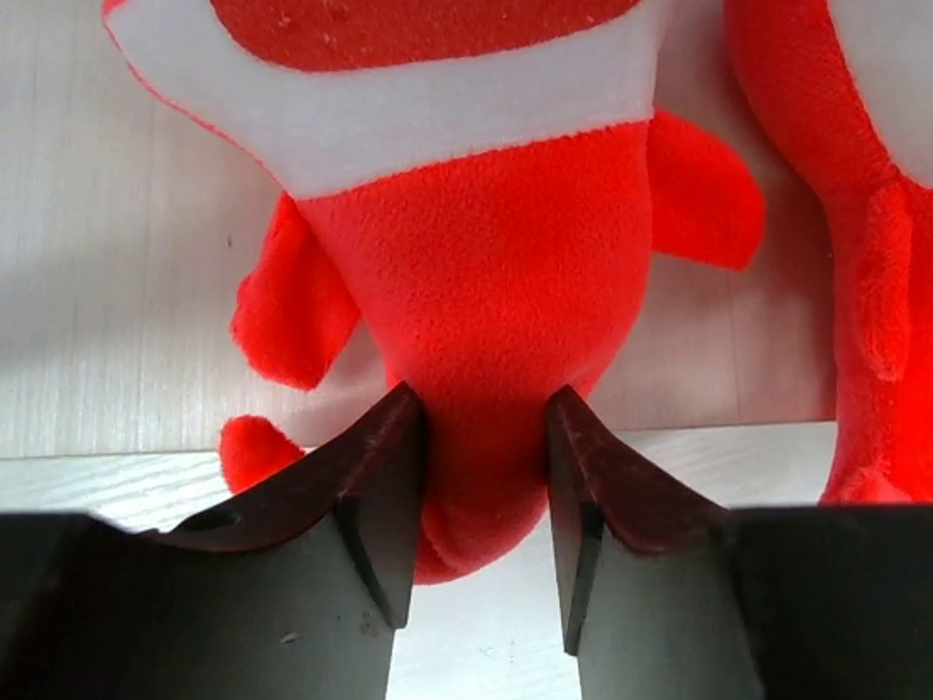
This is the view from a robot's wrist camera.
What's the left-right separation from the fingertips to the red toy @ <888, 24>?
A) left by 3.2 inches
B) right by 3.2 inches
B
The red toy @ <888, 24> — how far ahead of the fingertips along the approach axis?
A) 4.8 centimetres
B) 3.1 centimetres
A
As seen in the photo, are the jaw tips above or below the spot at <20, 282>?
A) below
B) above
A
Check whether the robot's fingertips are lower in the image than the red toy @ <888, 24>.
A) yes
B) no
A
